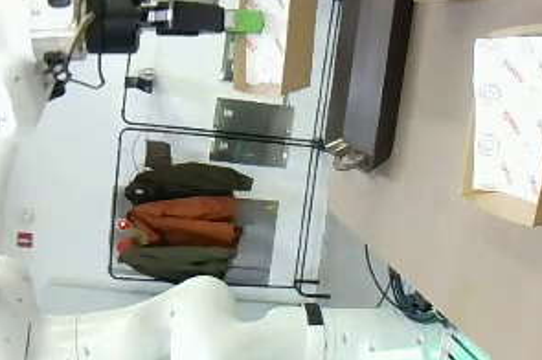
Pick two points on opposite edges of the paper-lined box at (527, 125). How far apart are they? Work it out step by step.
Actual size ~ 15.3 cm
Edges: (520, 222), (535, 26)
Size in the image = sqrt((535 - 520)**2 + (222 - 26)**2) = 197 px
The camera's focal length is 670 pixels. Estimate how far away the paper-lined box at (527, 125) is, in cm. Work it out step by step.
Depth = focal length * actual size / size in the image = 670 * 15.3 / 197 = 52.0 cm
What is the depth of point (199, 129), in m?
4.36
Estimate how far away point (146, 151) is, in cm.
431.7
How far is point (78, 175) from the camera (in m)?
4.24
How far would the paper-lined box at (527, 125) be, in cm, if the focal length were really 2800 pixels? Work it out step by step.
Depth = focal length * actual size / size in the image = 2800 * 15.3 / 197 = 217.5 cm
